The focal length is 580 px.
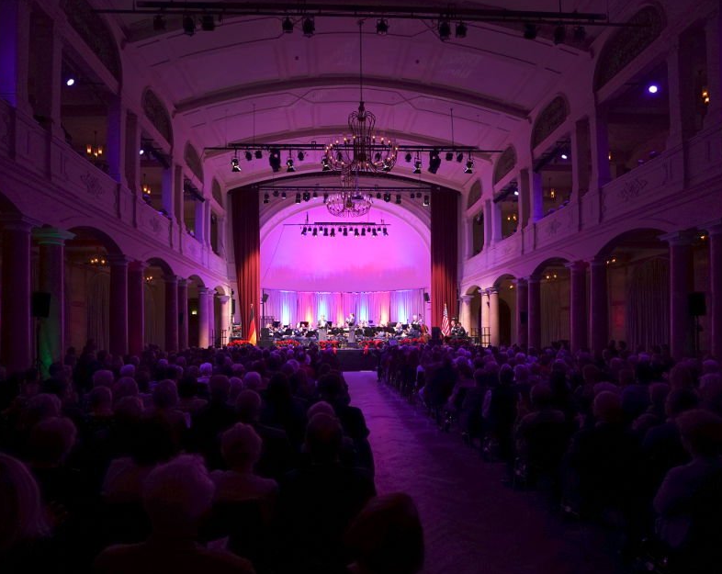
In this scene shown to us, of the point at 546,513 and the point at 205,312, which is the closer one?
the point at 546,513

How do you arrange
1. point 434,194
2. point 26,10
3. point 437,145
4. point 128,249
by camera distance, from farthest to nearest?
point 434,194 > point 437,145 > point 128,249 > point 26,10

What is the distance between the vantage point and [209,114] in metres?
18.9

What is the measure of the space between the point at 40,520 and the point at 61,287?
9663mm

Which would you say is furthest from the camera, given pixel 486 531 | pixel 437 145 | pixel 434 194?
pixel 434 194

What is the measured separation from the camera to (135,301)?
1469 centimetres

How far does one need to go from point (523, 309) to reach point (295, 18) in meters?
11.3

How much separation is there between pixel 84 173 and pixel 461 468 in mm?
8889

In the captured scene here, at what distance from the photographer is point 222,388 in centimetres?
473

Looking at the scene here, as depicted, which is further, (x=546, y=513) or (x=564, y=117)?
(x=564, y=117)

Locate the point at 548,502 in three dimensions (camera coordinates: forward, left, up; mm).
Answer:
(5462, -1771, -2035)

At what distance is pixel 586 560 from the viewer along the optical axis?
13.5 ft

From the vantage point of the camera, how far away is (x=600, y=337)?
1405 centimetres

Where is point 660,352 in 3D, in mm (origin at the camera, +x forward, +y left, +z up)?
(10990, -5678, -1236)

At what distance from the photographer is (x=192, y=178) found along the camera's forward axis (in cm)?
2028

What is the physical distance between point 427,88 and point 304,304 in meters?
18.9

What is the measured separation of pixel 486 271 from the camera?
2343 cm

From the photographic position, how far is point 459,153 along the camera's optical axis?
1793 cm

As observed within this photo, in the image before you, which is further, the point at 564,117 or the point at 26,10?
the point at 564,117

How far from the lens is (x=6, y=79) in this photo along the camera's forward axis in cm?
860

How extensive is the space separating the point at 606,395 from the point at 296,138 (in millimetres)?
19810

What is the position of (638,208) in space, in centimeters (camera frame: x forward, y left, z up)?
(1185, -567, 161)

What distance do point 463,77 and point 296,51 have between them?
502cm
